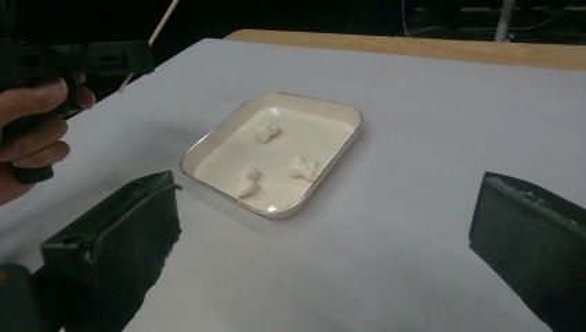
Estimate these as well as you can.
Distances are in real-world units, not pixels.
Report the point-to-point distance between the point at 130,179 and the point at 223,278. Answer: 18.6 cm
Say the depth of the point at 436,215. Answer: 21.9 cm
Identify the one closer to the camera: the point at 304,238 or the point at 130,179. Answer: The point at 304,238
